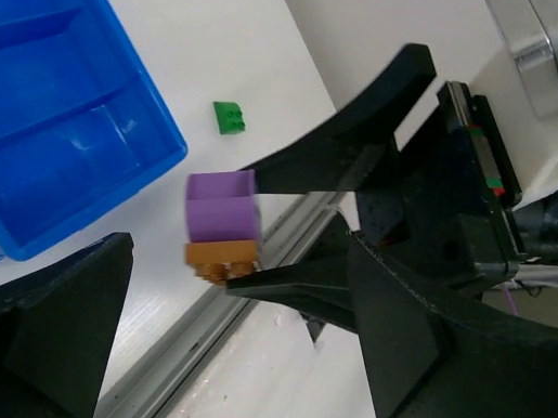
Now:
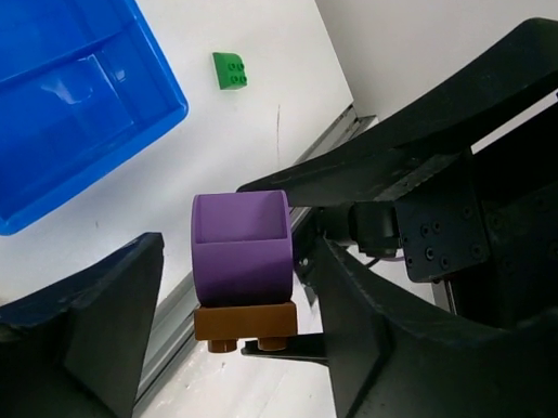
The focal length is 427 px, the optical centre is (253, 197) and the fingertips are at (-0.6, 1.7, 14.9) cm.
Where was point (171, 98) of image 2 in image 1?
[172, 140]
